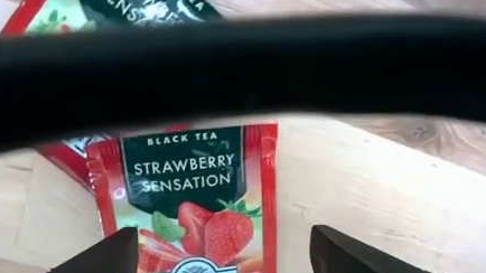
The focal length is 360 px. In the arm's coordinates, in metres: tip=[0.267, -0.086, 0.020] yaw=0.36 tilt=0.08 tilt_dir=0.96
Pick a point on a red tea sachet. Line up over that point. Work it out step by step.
Red tea sachet: pixel (197, 205)
Where the gripper would land: (215, 207)
Gap right in the image ≈ -0.006 m
Gap up in the image ≈ 0.001 m
Image right, in the arm's axes = (cos(yaw), sin(yaw)) = (cos(0.36), sin(0.36)) = (0.936, 0.352)
Image up, in the arm's axes = (-sin(yaw), cos(yaw)) = (-0.352, 0.936)
Move = gap right × image right + gap up × image up = -0.006 × (0.936, 0.352) + 0.001 × (-0.352, 0.936) = (-0.006, -0.001) m
Goal = tip + move = (0.267, -0.086) + (-0.006, -0.001) = (0.261, -0.087) m
Length of the move = √((-0.006)² + (-0.001)²) = 0.006 m
Lined up before moving (within 0.02 m)? 0.006 < 0.02, so yes
